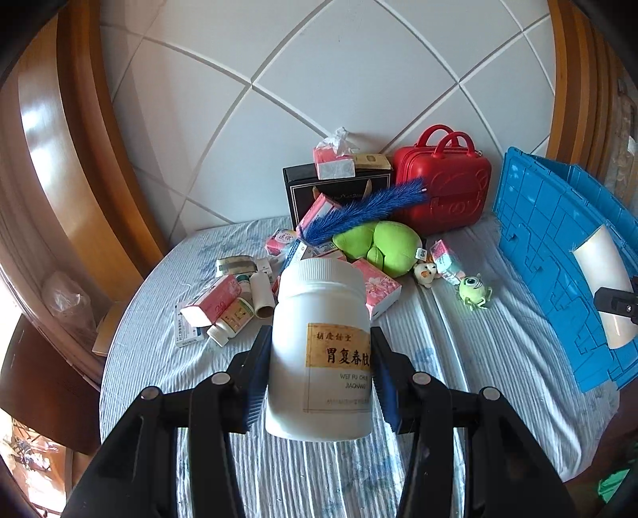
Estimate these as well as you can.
**Question:** Range to point (x=446, y=111)?
(1) 14.5 inches (2) 21.5 inches (3) 9.8 inches (4) 31.8 inches
**Answer:** (2) 21.5 inches

**Question:** Point (x=252, y=338) — depth?
(1) 29.2 inches (2) 18.6 inches
**Answer:** (2) 18.6 inches

**Question:** Depth check: is point (x=243, y=209) in front of point (x=316, y=188) from the camera's point of view?
(1) No (2) Yes
**Answer:** (1) No

**Question:** Need depth of point (x=491, y=103) from the camera.
(1) 28.1 inches (2) 13.7 inches (3) 19.6 inches (4) 9.6 inches
**Answer:** (3) 19.6 inches

